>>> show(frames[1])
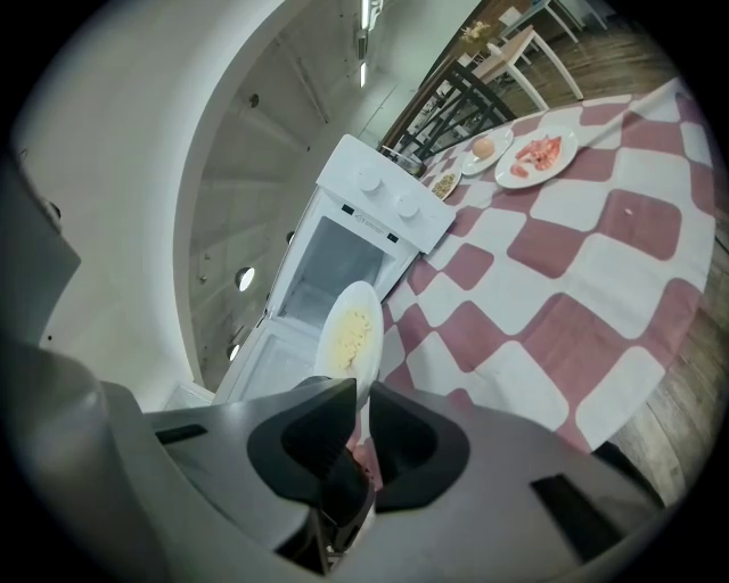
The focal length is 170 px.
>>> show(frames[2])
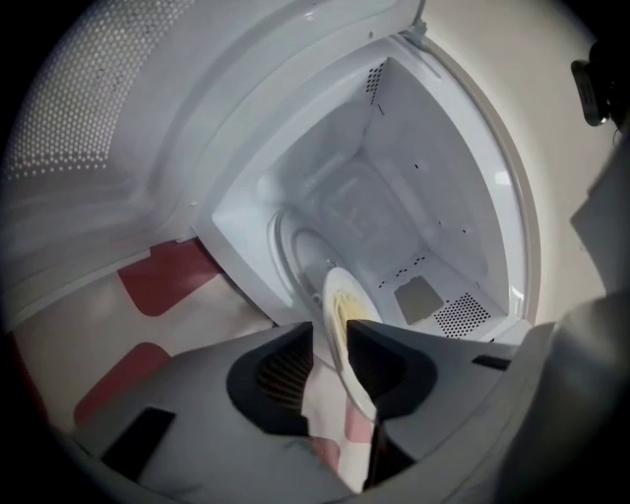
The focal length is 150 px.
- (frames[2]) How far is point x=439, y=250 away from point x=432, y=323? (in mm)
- 149 mm
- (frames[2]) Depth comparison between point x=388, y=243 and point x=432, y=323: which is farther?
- Point x=388, y=243
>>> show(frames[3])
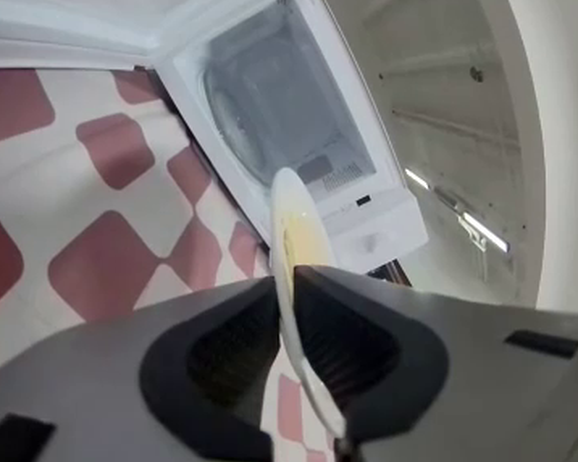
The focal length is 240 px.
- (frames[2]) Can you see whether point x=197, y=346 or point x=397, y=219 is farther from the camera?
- Point x=397, y=219
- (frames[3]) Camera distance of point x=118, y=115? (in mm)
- 190 mm
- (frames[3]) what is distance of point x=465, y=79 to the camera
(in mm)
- 2002 mm
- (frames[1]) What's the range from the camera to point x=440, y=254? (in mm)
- 304 mm
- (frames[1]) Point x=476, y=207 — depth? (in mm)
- 263 mm
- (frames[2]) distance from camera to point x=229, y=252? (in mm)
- 95 mm
